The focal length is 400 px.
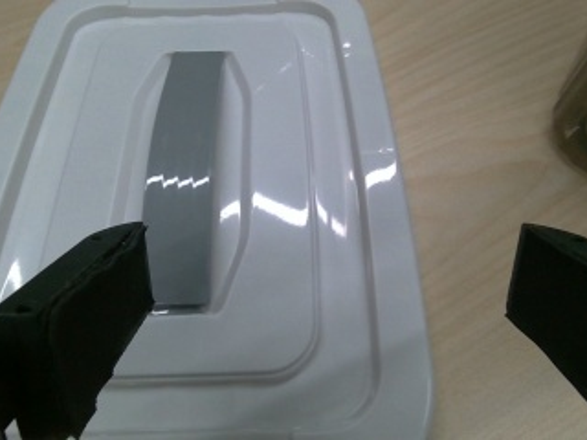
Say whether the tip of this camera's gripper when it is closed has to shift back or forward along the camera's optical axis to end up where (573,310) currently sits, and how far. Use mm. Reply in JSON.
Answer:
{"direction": "back", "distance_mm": 39}

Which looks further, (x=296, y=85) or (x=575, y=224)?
(x=296, y=85)

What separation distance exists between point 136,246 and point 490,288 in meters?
0.13

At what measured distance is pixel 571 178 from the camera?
6.79 inches

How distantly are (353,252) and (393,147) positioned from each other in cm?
5.0

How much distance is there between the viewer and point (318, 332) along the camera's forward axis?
14.3cm

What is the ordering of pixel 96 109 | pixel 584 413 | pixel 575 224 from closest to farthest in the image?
pixel 584 413
pixel 575 224
pixel 96 109

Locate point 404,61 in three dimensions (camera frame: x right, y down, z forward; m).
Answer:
(0.057, -0.081, 0.203)

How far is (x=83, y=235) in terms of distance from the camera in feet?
0.52

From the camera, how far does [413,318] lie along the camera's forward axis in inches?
5.71

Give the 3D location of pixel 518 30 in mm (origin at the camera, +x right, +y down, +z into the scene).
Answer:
(122, -103, 214)

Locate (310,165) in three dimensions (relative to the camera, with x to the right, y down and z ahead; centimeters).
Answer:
(0.8, -2.3, 17.3)

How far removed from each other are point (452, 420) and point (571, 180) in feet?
0.38

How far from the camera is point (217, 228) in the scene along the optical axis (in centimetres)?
16.0

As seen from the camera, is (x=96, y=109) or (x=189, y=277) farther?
(x=96, y=109)

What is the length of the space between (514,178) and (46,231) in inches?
7.73

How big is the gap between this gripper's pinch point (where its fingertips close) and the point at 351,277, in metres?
0.04

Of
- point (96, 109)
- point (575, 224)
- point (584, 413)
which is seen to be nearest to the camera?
point (584, 413)

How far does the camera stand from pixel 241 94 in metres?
0.18

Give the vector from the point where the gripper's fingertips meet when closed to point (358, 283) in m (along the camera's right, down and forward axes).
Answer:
(0.015, 0.016, 0.038)

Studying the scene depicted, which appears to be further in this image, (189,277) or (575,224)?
(575,224)

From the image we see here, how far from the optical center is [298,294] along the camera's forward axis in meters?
0.15

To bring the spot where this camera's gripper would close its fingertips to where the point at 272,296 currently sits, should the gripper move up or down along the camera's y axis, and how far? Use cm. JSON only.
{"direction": "down", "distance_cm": 2.1}

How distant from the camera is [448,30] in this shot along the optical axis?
214 mm

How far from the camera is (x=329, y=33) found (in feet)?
0.68

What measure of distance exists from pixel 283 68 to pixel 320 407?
0.15 meters
